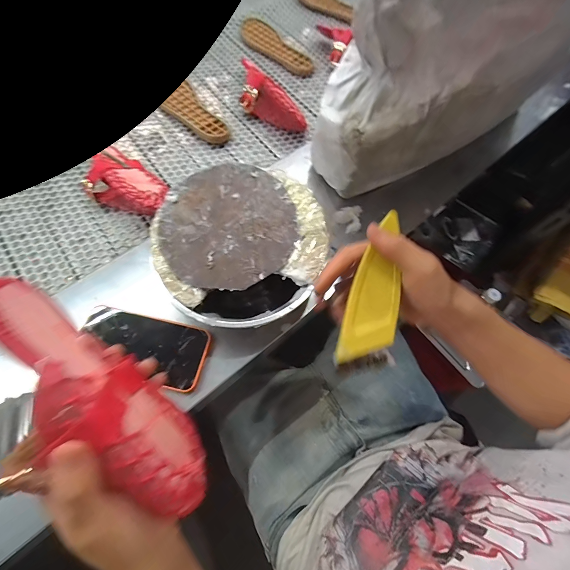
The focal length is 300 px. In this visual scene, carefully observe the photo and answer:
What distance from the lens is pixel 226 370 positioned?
0.384m

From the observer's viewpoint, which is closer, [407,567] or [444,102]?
[407,567]

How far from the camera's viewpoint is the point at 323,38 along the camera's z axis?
0.657m

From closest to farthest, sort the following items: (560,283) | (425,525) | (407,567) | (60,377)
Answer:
1. (60,377)
2. (407,567)
3. (425,525)
4. (560,283)

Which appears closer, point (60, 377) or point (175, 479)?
point (60, 377)

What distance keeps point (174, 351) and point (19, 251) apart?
0.309 meters

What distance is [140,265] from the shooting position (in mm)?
434

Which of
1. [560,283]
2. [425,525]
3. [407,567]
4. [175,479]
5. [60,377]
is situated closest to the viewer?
[60,377]

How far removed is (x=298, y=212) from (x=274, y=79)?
0.400 meters

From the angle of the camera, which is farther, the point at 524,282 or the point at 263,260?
the point at 524,282

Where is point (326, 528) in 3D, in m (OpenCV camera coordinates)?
(0.051, 0.300, 0.367)

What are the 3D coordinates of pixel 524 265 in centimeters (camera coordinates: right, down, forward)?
(80.5, -6.6, 100.0)

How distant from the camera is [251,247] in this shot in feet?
1.239

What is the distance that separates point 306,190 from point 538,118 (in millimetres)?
540

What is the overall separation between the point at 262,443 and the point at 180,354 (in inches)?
7.91

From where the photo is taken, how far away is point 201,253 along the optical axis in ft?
1.210

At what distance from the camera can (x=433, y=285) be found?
0.829 feet

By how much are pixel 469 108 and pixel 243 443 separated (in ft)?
1.884

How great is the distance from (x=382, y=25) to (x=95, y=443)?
430 millimetres

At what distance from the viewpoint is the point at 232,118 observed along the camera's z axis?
580mm

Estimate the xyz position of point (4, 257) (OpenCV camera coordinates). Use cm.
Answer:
(-42.4, -4.2, 44.9)

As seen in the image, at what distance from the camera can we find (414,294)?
10.37 inches

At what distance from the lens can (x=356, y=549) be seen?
34.2 cm
